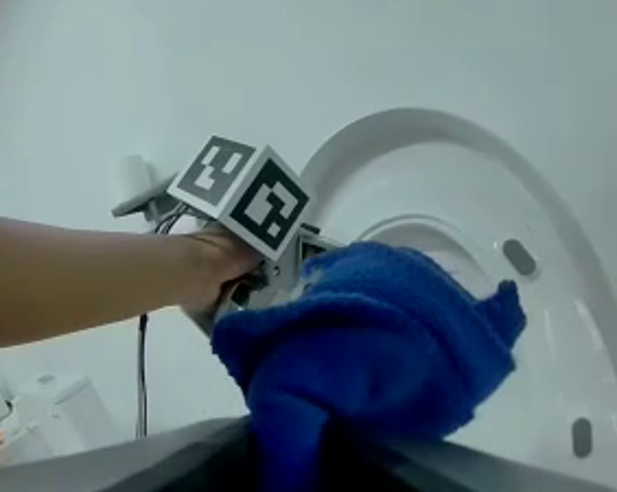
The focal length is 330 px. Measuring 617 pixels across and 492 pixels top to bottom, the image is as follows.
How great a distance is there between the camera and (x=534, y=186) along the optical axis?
0.303 metres

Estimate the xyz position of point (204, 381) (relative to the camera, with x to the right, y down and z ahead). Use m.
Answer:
(-0.292, 0.384, 0.865)

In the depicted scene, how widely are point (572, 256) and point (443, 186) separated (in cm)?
15.8

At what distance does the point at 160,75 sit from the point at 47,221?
830 mm

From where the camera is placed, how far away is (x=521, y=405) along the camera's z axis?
32.4 cm

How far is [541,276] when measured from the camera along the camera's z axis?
1.030 feet

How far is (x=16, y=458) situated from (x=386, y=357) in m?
1.610

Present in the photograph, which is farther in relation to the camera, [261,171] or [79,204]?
[79,204]

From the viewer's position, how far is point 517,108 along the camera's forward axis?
0.413 m

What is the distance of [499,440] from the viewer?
33.4cm

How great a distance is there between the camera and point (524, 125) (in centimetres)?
41.5

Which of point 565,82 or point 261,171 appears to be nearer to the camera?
point 261,171

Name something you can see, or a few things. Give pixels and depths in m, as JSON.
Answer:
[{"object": "bunched blue cloth", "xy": [357, 346], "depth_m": 0.103}]

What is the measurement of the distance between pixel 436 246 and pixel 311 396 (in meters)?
0.318

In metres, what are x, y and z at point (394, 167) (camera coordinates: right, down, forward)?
(0.106, -0.096, 0.395)

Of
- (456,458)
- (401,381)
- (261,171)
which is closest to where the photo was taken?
(456,458)

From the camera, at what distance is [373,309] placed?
0.341 ft

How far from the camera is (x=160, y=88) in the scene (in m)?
0.688
